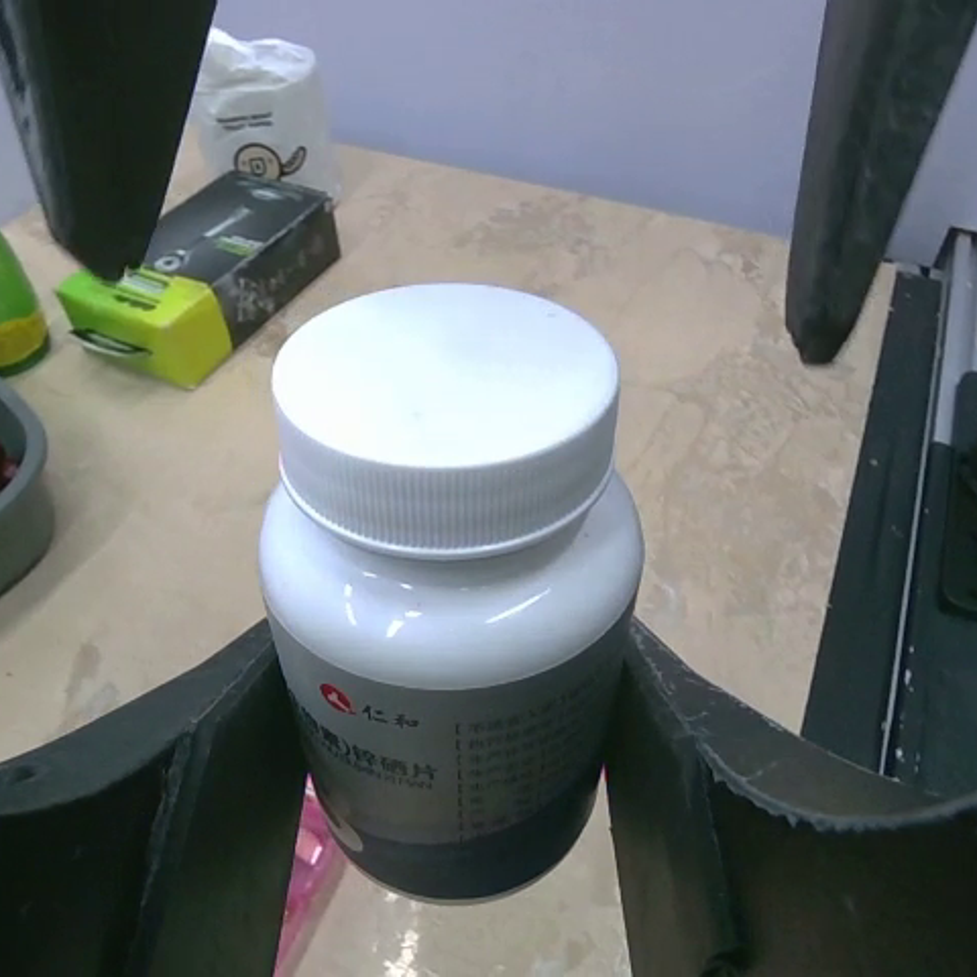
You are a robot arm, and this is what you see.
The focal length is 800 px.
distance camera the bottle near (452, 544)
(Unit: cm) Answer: 7.8 centimetres
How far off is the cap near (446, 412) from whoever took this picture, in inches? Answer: 3.1 inches
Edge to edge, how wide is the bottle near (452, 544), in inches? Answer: 1.7 inches
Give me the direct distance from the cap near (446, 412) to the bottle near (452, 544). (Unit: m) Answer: 0.013 metres
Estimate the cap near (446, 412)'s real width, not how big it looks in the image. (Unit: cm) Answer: 3.4 centimetres
